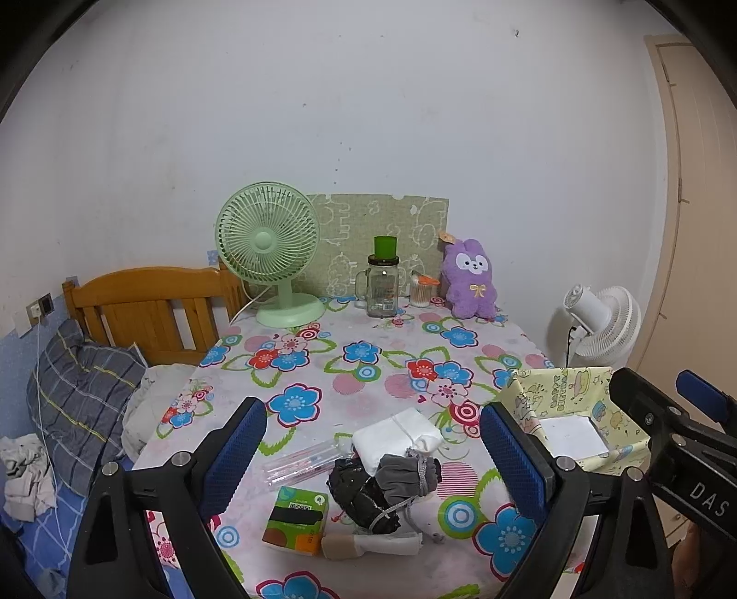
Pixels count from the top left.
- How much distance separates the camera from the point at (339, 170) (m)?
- 0.652 m
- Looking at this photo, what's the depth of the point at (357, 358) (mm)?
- 523 mm
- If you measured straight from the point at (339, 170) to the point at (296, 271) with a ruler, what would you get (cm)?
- 30.3 cm
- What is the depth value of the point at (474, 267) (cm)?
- 67.8 cm
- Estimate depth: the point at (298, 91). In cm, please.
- 53.9 cm
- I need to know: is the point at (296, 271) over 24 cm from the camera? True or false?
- true
